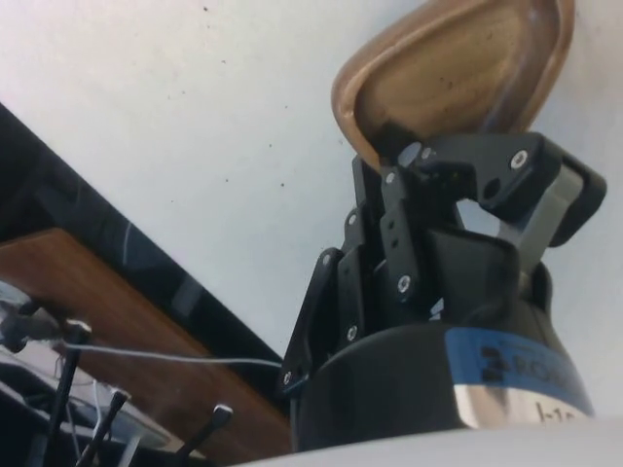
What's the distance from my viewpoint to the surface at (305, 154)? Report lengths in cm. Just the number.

36.3

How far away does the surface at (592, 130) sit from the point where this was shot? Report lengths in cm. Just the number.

28.0

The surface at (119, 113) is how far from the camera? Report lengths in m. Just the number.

0.397

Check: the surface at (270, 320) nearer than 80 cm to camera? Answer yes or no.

yes

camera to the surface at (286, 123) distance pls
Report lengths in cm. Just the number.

34.8

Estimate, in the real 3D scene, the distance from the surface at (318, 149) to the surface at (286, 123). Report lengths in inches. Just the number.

1.0

